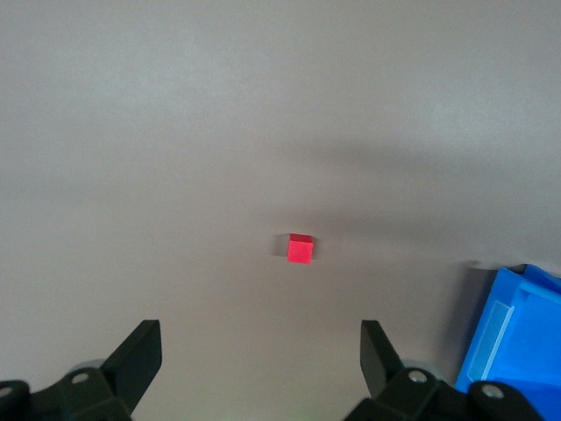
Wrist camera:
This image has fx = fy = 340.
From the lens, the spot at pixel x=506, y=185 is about 20 in away.
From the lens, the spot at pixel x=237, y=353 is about 24 in away.
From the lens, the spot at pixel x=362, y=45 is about 18 in away.
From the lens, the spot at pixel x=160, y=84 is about 19 in away.
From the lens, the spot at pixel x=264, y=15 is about 18 in away.
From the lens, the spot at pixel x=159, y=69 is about 19 in away.
